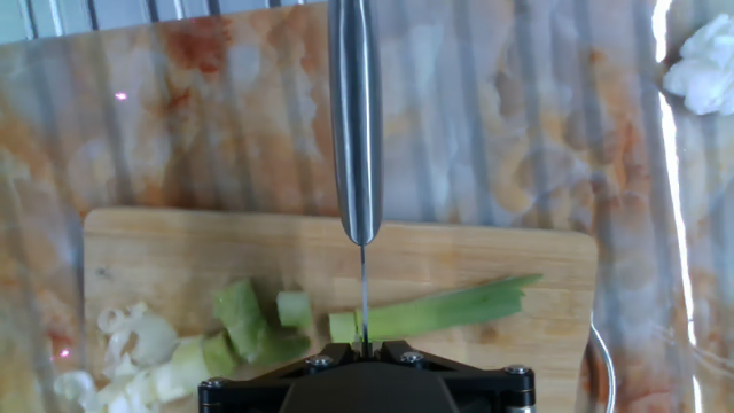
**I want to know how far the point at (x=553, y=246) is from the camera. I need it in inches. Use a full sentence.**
Looking through the camera, the point at (x=553, y=246) is about 14 inches away.

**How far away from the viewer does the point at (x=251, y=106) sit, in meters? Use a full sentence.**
The point at (x=251, y=106) lies at roughly 0.35 meters from the camera.

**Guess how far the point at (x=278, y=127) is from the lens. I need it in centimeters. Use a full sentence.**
Looking through the camera, the point at (x=278, y=127) is about 35 centimeters away.

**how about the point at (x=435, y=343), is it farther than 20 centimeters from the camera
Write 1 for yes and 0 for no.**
1

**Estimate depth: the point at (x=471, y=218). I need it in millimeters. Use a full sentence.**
The estimated depth of the point at (x=471, y=218) from the camera is 358 millimeters.

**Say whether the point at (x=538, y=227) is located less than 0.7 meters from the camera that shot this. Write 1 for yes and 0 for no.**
1

